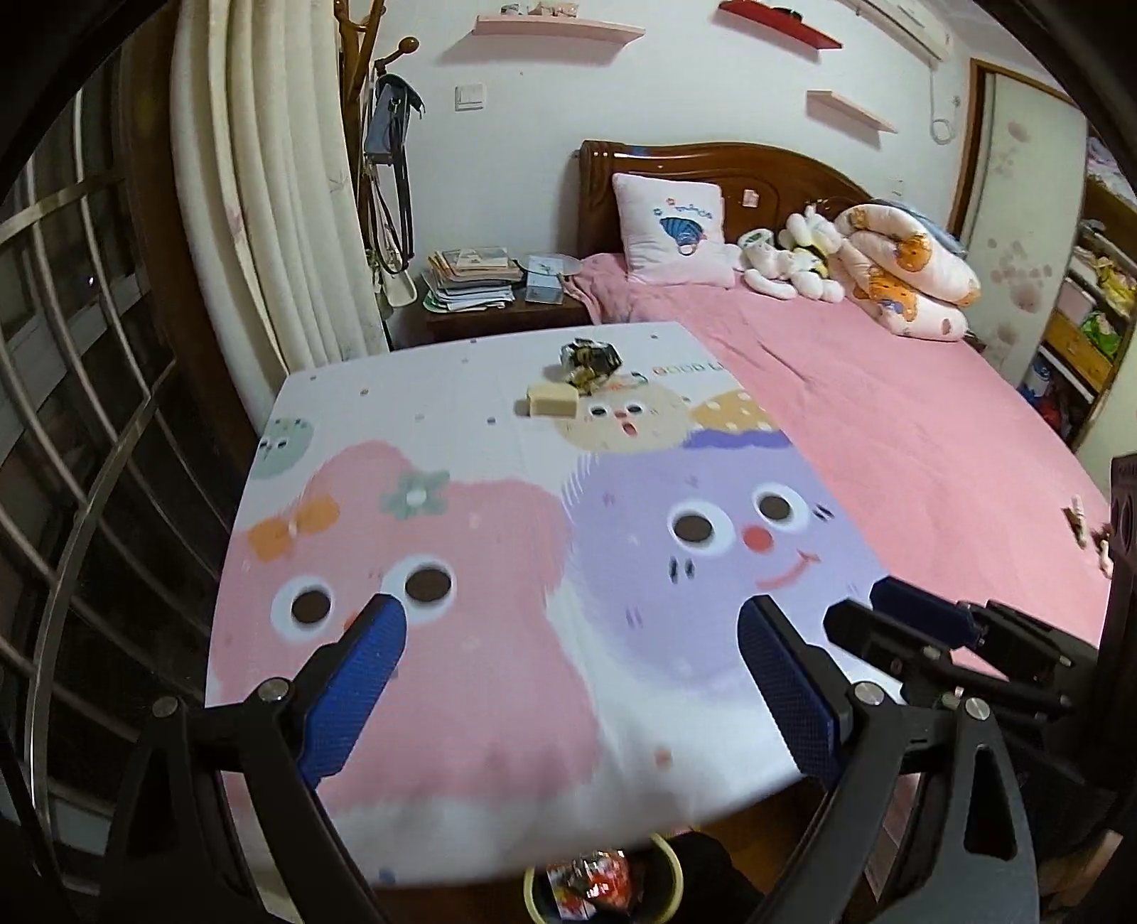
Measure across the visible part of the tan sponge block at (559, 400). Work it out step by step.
True size ≈ 6.2 cm
Endpoints: (526, 399), (579, 401)
Apparent size = √((579 - 526)² + (401 - 399)²) = 53 px
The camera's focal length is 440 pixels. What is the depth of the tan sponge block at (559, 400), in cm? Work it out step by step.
Depth = focal length · true size / apparent size = 440 · 6.2 / 53 = 51.5 cm
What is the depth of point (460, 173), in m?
1.103
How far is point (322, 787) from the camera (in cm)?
22.2
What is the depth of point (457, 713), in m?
0.278
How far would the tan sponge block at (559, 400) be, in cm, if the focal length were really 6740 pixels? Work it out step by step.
Depth = focal length · true size / apparent size = 6740 · 6.2 / 53 = 788.5 cm
